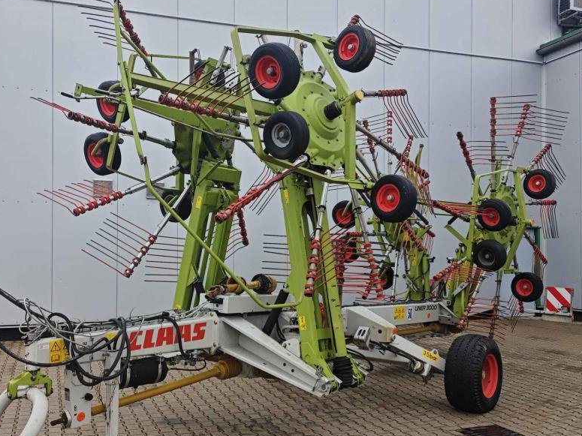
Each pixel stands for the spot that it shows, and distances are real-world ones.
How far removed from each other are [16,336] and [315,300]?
736 cm

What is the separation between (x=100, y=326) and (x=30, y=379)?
706mm

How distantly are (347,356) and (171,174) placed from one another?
8.01ft

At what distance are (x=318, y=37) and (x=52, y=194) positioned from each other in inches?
255

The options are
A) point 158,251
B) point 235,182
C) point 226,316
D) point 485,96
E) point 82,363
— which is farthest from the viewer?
point 485,96

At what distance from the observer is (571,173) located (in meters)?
14.5

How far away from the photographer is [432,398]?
7162mm

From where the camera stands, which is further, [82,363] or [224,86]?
[224,86]

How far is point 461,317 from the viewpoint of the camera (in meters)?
8.15

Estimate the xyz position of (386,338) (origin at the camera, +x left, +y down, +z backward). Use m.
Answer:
(-0.88, 1.12, -6.17)

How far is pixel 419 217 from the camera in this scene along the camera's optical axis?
26.5 feet

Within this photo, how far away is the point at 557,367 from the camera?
29.5 feet

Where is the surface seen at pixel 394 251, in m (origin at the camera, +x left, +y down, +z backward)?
(-1.35, 0.43, -8.72)

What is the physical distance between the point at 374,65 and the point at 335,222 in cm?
563

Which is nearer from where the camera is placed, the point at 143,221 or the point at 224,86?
the point at 224,86

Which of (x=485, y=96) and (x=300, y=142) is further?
(x=485, y=96)

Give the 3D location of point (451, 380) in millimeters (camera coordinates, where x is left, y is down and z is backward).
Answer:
(-1533, 1555, -6355)

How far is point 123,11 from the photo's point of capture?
5729 millimetres

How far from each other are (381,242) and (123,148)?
17.0 ft

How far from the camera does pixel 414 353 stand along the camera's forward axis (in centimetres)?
632

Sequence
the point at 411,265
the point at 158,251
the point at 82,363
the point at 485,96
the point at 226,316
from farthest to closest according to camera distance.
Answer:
the point at 485,96 > the point at 158,251 > the point at 411,265 > the point at 226,316 > the point at 82,363

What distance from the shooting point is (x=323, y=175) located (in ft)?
18.2

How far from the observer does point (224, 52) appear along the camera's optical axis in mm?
5978
